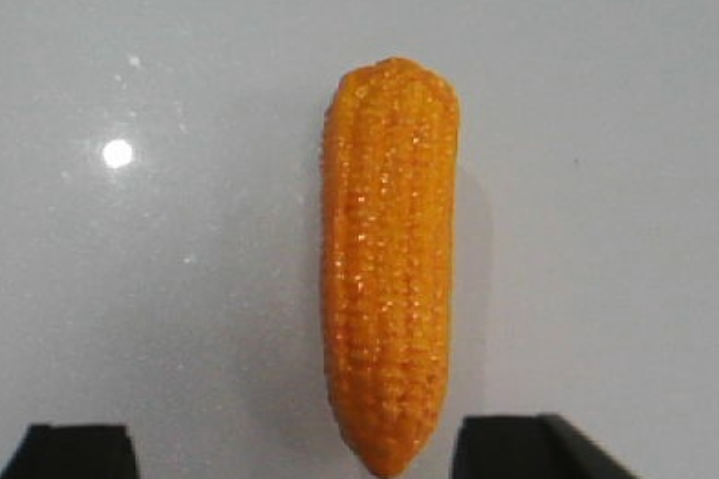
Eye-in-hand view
The span of the corn from edge to edge is 1.5 inches.
Physically, the corn is about 5.2 inches in length.
As far as I can tell, the corn is 11.1 inches from the camera.
